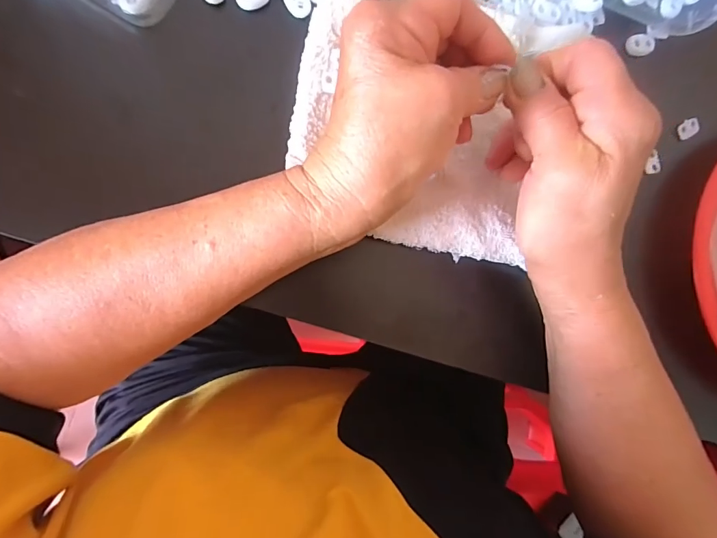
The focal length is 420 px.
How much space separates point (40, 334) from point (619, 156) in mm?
271

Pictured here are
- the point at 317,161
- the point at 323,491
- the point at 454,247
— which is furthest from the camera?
the point at 454,247

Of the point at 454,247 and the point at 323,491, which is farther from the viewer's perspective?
the point at 454,247

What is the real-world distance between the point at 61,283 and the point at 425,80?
0.186m

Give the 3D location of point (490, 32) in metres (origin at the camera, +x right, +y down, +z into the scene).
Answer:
(0.063, -0.113, 0.200)

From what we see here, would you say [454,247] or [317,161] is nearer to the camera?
[317,161]

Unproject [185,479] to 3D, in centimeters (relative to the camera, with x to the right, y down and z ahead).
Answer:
(-8.4, 10.2, 20.3)

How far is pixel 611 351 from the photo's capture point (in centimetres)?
22.0

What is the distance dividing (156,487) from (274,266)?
11.7 cm

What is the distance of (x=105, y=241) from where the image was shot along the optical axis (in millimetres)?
198

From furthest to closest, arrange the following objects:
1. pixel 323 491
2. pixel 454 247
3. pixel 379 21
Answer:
1. pixel 454 247
2. pixel 323 491
3. pixel 379 21

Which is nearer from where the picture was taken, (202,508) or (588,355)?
(202,508)

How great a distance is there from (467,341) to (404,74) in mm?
265

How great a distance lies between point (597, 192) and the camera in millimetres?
183

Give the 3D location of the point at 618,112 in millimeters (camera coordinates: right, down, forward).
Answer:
(114, -68, 183)

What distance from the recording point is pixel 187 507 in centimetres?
19.0

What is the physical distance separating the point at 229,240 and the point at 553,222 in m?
0.152

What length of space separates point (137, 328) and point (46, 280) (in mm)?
45

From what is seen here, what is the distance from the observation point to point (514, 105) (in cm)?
21.3

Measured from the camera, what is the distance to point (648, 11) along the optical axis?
0.315 meters

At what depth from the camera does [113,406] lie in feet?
1.371

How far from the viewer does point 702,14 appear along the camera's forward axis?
308 millimetres

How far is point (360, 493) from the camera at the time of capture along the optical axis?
0.756 ft
